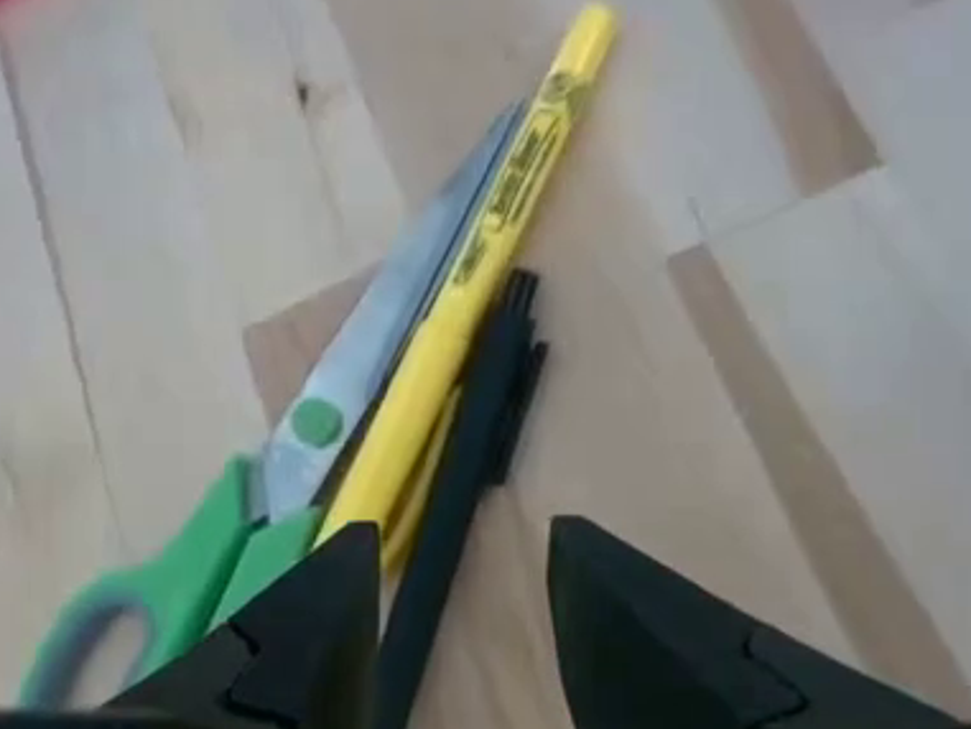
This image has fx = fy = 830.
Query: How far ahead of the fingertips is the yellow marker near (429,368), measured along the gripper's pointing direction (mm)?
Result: About 63 millimeters along the axis.
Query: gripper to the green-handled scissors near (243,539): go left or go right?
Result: Left, no doubt.
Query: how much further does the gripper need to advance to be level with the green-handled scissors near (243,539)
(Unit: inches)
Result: 2.3 inches in the pointing direction.
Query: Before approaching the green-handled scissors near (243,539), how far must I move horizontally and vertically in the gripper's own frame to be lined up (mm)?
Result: Move the gripper 42 millimeters left and 29 millimeters down.
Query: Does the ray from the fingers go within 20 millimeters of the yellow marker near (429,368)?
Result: Yes.
